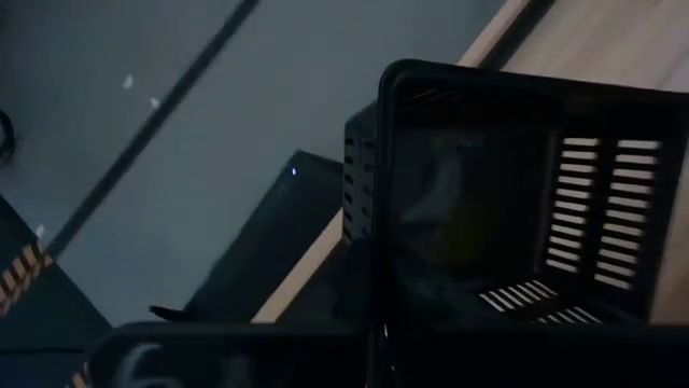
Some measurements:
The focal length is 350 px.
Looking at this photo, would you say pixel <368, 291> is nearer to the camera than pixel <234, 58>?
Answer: yes
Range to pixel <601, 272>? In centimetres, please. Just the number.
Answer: 17.6
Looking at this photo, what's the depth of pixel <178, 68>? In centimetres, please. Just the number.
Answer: 139.4
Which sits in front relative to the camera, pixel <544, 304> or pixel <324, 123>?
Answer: pixel <544, 304>
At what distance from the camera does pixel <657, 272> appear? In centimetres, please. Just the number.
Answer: 15.6
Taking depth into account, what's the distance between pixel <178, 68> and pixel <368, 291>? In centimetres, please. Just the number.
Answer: 158.3
